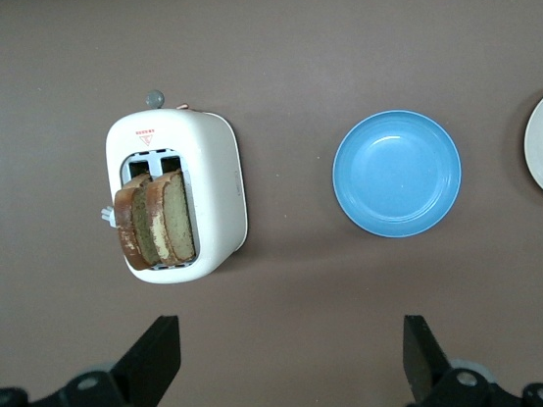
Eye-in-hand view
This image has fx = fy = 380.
From the camera's view, the hand is located, with respect to the bread slice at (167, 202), on the right.
From the camera's view, the hand is located, with respect to the toaster, on the right.
The vertical direction in the image that takes the gripper toward the bread slice is up.
